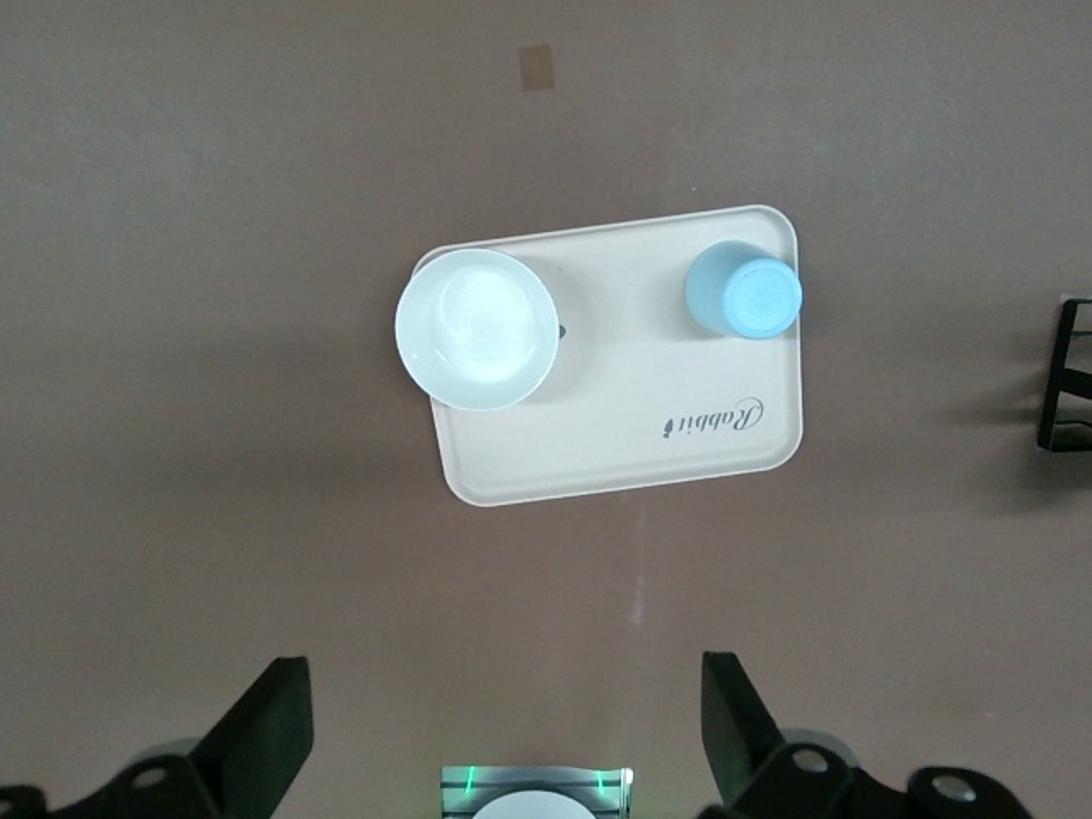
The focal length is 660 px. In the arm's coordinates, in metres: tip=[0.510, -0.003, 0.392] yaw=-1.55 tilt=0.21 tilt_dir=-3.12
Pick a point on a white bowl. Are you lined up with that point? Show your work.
White bowl: at (475, 319)
Going straight down, the gripper lands at: (536, 362)
Gap right in the image: about -0.047 m
Gap up in the image: about 0.029 m
Image right, in the arm's axes = (cos(yaw), sin(yaw)) = (cos(-1.55), sin(-1.55)) = (0.021, -1.000)
Image up, in the arm's axes = (-sin(yaw), cos(yaw)) = (1.000, 0.021)
Move = gap right * image right + gap up * image up = -0.047 * (0.021, -1.000) + 0.029 * (1.000, 0.021) = (0.028, 0.048) m
Goal = tip + move = (0.510, -0.003) + (0.028, 0.048) = (0.538, 0.045) m
Distance to move = sqrt(0.028^2 + 0.048^2) = 0.056 m
Lined up (within 0.02 m)? 0.056 >= 0.02, so no
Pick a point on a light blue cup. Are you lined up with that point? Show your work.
Light blue cup: at (744, 294)
Going straight down, the gripper lands at: (536, 362)
Gap right in the image: about 0.143 m
Gap up in the image: about 0.054 m
Image right, in the arm's axes = (cos(yaw), sin(yaw)) = (cos(-1.55), sin(-1.55)) = (0.021, -1.000)
Image up, in the arm's axes = (-sin(yaw), cos(yaw)) = (1.000, 0.021)
Move = gap right * image right + gap up * image up = 0.143 * (0.021, -1.000) + 0.054 * (1.000, 0.021) = (0.057, -0.142) m
Goal = tip + move = (0.510, -0.003) + (0.057, -0.142) = (0.567, -0.145) m
Distance to move = sqrt(0.057^2 + (-0.142)^2) = 0.153 m
Lined up (within 0.02 m)? 0.153 >= 0.02, so no
